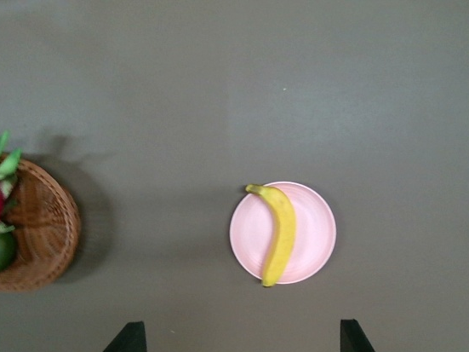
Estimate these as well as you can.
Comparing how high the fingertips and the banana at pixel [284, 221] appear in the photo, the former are lower.
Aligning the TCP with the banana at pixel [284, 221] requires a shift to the right.
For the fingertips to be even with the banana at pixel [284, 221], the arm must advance 43.8 centimeters.
